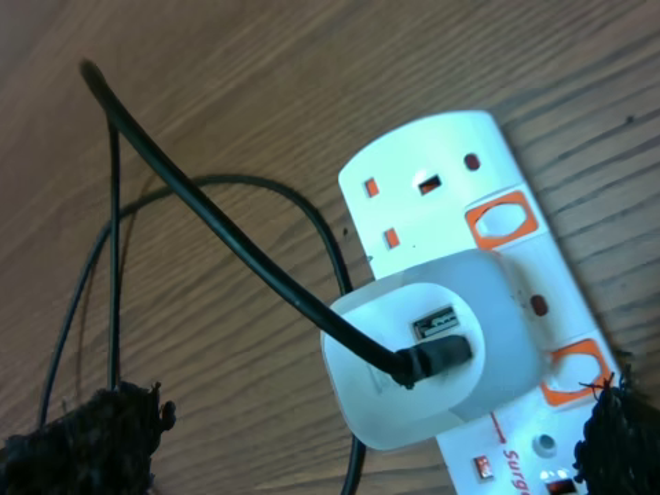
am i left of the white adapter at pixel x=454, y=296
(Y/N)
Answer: Y.
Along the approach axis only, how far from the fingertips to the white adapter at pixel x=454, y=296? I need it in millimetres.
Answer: 35 mm.
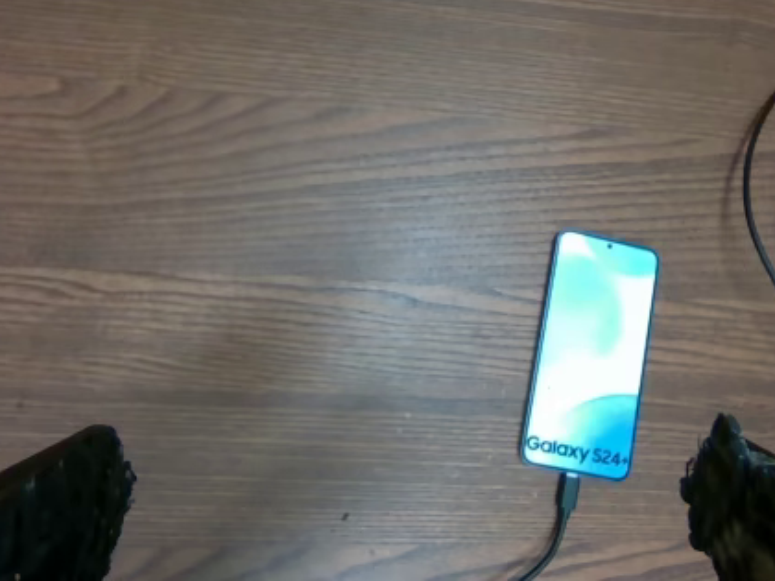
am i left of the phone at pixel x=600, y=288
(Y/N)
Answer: Y.
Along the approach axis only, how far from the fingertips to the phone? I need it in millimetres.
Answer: 285 mm.
